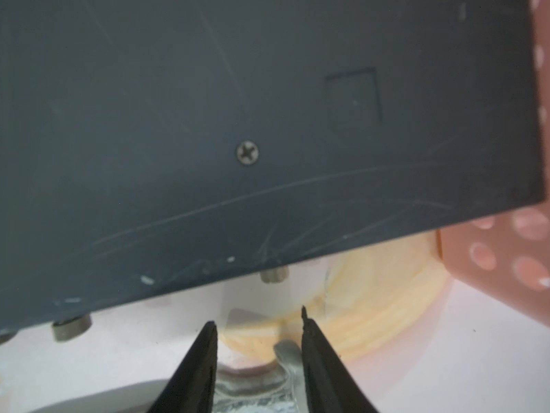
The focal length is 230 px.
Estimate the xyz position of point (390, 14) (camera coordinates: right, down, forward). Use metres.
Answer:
(0.030, -0.046, 0.062)

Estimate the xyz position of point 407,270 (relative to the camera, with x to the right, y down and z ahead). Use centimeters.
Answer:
(6.6, 3.0, 12.2)

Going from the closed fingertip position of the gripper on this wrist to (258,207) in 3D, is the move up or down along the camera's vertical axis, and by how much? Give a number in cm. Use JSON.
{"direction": "up", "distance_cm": 4.9}

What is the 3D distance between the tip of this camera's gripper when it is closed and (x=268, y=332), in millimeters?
19

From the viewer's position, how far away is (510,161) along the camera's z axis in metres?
0.069

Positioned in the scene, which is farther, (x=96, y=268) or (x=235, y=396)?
(x=235, y=396)

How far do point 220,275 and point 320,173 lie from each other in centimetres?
3.6

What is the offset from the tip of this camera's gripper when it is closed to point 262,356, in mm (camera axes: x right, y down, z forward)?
(0, 18, 17)

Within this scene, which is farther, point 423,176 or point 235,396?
point 235,396

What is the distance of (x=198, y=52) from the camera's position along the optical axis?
0.057 m

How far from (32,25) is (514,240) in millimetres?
153

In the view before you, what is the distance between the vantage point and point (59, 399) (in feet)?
0.326

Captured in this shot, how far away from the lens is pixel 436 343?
0.127 meters

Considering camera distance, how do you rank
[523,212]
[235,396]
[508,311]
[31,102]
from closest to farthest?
[31,102]
[523,212]
[235,396]
[508,311]

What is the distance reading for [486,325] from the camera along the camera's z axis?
13.1cm

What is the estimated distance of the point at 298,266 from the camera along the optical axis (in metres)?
0.112

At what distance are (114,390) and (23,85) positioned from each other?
12.0cm

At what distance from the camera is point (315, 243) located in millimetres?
62

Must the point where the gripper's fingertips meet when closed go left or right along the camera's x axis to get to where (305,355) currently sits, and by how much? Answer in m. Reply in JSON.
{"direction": "right", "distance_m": 0.018}

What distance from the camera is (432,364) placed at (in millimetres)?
127

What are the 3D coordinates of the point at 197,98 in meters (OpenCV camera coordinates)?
(-0.020, -0.025, 0.057)

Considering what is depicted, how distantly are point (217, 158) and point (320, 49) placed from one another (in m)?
0.038

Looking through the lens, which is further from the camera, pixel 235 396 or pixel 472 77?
pixel 235 396

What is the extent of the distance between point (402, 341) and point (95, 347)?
0.149 metres

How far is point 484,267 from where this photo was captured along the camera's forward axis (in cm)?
9.9

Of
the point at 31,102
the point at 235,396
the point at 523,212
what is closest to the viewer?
the point at 31,102

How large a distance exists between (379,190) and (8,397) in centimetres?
17.3
